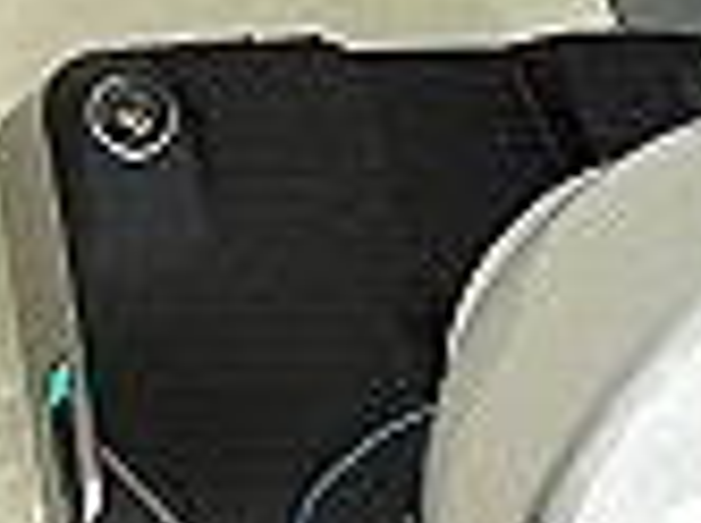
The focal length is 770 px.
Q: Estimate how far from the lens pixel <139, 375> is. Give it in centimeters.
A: About 43.9 cm.
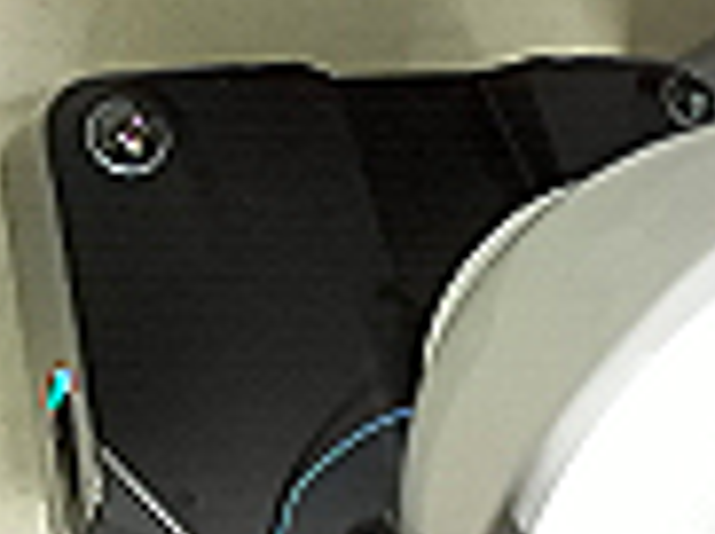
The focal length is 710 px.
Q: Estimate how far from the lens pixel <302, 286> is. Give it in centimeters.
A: About 48.9 cm.
